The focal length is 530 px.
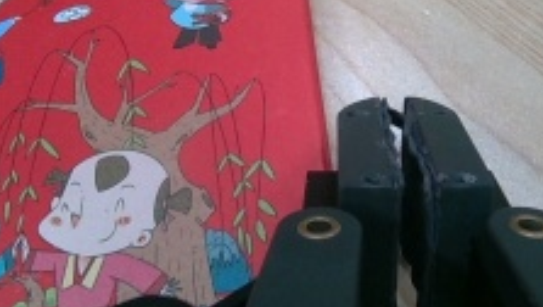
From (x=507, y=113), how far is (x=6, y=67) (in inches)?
4.80

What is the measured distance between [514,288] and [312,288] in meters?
0.023

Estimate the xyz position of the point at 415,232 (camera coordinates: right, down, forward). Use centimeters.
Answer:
(2.3, 1.2, 8.1)

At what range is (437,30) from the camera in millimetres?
124

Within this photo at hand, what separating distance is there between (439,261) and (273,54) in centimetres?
6.5

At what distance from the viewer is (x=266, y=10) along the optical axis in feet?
0.419

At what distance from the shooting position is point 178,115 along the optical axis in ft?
0.397

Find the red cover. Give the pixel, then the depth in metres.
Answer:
(64, 64), 0.136 metres

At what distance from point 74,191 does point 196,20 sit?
0.157 ft

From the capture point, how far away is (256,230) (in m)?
0.105

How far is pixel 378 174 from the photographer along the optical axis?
76 millimetres

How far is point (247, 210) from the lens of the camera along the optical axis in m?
0.108

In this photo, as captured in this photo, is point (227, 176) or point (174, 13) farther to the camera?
point (174, 13)

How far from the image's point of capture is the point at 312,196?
0.084 m

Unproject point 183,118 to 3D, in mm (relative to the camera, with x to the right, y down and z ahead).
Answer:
(-19, -8, 120)

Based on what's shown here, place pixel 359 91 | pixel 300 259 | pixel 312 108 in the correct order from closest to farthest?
1. pixel 300 259
2. pixel 312 108
3. pixel 359 91

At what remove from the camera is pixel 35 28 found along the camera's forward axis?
0.472ft
